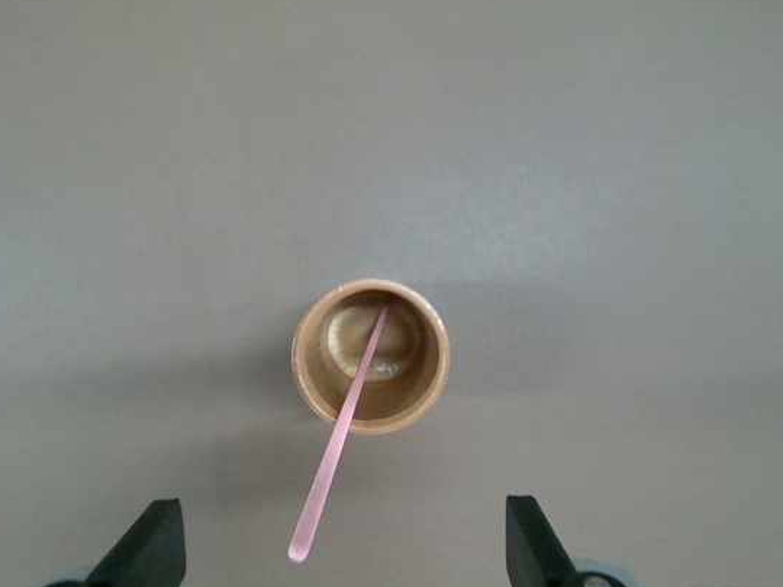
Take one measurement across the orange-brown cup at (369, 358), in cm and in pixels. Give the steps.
Real size ≈ 8.1 cm
Endpoints: (315, 412), (426, 302)
Apparent size = √((426 − 315)² + (412 − 302)²) = 156 px
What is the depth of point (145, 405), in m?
0.416
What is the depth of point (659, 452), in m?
0.414
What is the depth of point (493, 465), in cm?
41.6
